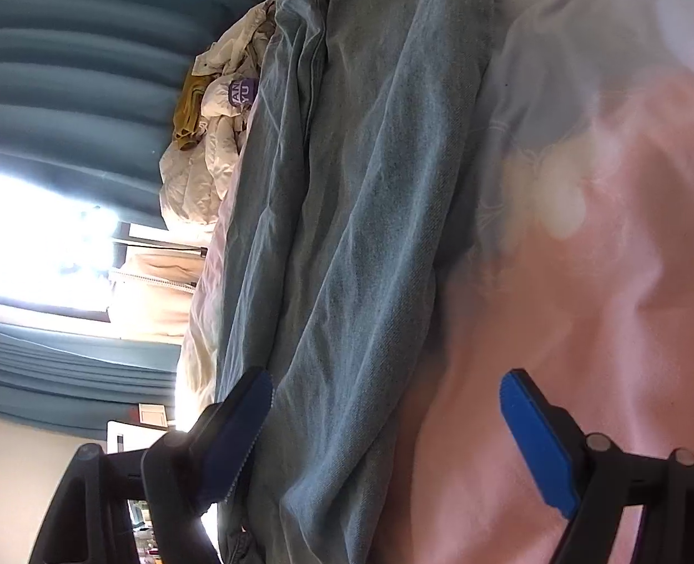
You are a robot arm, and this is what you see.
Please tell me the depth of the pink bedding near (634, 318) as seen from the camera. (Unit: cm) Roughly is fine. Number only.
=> 9
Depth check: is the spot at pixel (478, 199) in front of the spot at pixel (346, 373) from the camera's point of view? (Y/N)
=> Y
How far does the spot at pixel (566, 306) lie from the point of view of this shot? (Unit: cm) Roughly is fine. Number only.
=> 12
